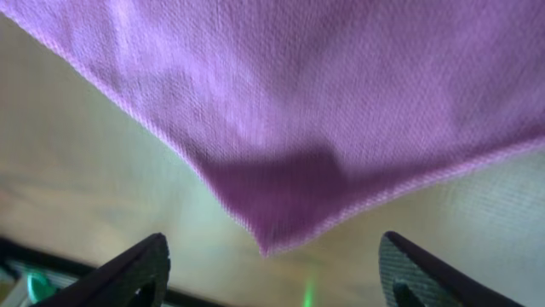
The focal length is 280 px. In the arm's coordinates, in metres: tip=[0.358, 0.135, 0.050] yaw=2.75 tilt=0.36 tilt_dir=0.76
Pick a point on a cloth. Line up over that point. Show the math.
Cloth: pixel (328, 102)
Going straight down, the gripper lands at: (289, 138)
Error right in the picture ≈ 0.016 m
Error up in the picture ≈ 0.024 m
Picture right, in the arm's axes = (cos(yaw), sin(yaw)) = (cos(2.75), sin(2.75)) = (-0.924, 0.382)
Picture up, in the arm's axes = (-sin(yaw), cos(yaw)) = (-0.382, -0.924)
Move = error right × picture right + error up × picture up = 0.016 × (-0.924, 0.382) + 0.024 × (-0.382, -0.924) = (-0.024, -0.016) m
New position = tip + move = (0.358, 0.135) + (-0.024, -0.016) = (0.334, 0.119) m
Distance to move = √((-0.024)² + (-0.016)²) = 0.029 m
Lined up before the move (within 0.02 m)? 0.029 ≥ 0.02, so no
